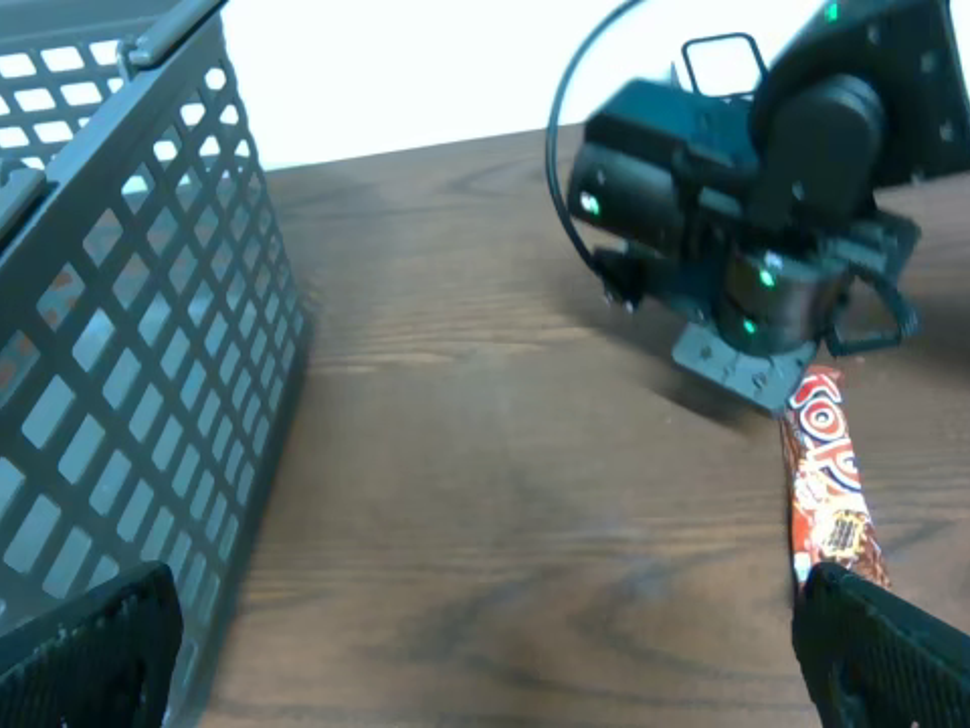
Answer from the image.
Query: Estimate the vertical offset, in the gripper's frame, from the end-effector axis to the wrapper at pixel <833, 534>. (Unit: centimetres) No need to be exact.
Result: down 17 cm
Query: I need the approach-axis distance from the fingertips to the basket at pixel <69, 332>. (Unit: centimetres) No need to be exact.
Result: roughly 15 cm
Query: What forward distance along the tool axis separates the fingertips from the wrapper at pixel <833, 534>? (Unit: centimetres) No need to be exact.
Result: roughly 21 cm
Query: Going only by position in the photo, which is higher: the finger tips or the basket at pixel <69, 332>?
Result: the basket at pixel <69, 332>
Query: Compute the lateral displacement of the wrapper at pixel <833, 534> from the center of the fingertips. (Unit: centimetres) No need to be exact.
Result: right 19 cm
